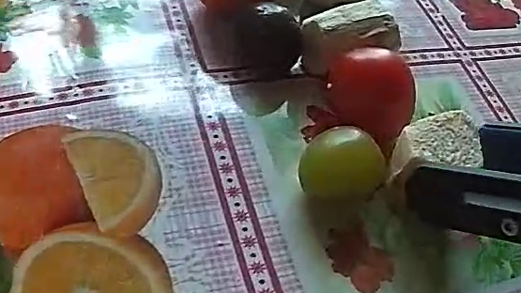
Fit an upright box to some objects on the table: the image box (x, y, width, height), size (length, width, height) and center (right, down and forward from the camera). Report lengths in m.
1. dark purple round fruit: [236, 3, 66, 72], [0.023, 0.018, 0.021], [0.004, -0.040, 0.222] m

